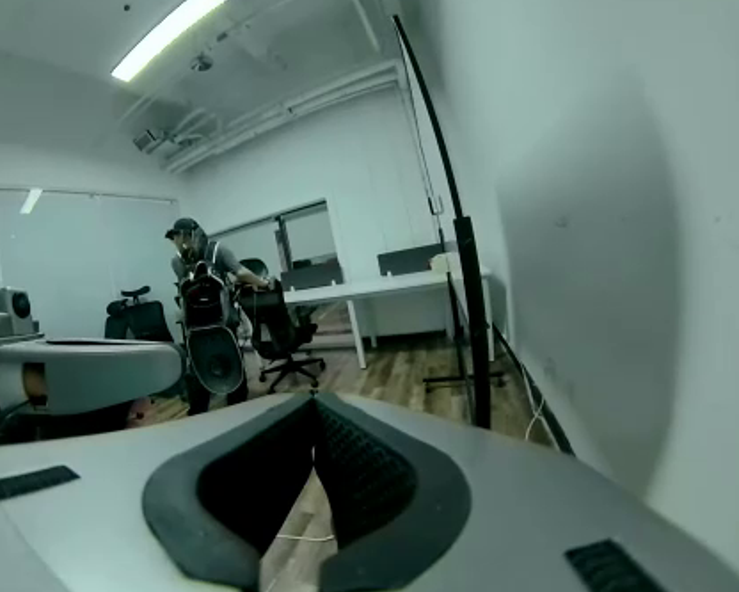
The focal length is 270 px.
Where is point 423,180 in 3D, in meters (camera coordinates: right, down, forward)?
(0.611, -1.207, 2.723)

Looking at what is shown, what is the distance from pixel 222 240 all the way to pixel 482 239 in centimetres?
341.1

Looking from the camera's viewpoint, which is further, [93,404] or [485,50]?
[485,50]

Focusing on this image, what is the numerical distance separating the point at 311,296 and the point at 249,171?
6.640 ft

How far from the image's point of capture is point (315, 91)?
2.389 meters

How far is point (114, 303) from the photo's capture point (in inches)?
75.91

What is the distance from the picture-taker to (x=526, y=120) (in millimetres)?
1022

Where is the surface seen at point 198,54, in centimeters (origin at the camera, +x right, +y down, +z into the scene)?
(-131.8, -196.3, 135.5)

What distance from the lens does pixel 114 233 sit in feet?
7.369

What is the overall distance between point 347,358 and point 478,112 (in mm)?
2549

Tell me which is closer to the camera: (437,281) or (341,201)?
(437,281)

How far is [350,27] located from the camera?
7.274 feet

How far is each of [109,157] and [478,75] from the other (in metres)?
4.088

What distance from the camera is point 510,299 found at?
2090 mm

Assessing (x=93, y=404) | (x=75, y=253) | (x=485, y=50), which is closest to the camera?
(x=93, y=404)

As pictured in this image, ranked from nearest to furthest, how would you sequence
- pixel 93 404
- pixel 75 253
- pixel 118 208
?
1. pixel 93 404
2. pixel 75 253
3. pixel 118 208

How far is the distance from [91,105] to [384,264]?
4255mm

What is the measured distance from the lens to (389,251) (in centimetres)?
292.7

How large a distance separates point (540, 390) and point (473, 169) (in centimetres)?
193.5

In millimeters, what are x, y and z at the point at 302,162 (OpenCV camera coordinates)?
(-778, -1633, 2953)

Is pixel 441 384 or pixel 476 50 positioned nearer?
pixel 476 50

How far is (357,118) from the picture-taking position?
107.57 inches

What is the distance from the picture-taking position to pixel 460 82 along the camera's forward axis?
1796 mm
